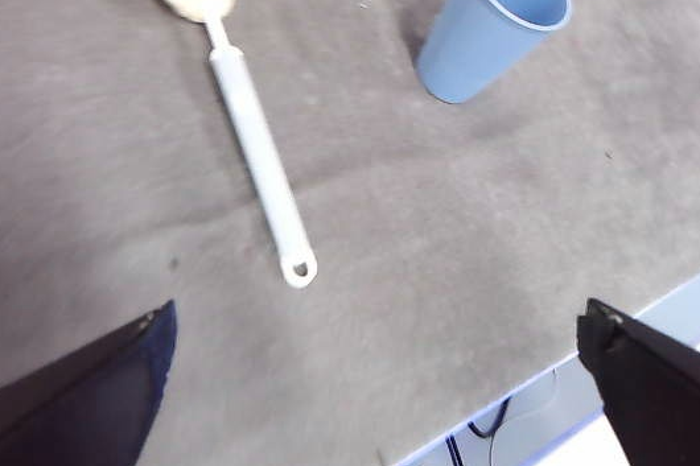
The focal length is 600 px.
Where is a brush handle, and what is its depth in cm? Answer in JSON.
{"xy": [299, 264], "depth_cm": 36.0}
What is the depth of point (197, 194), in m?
0.355
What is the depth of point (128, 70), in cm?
37.3
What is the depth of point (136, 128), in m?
0.358
